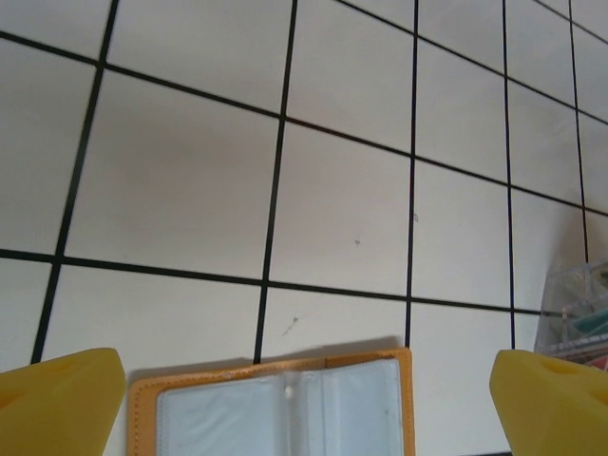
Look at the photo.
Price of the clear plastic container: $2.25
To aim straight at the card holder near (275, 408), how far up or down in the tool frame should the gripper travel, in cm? Down 9.6 cm.
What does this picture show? A white tiled surface with dark grout lines, a tan-edged wallet-like item with clear sleeves between two yellow gripper fingers, and a clear plastic container at the right.
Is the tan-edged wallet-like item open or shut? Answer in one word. Open
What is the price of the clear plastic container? $2.25
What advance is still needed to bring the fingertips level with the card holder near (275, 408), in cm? ~6.3 cm.
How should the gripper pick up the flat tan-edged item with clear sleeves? Grip gently by its edge
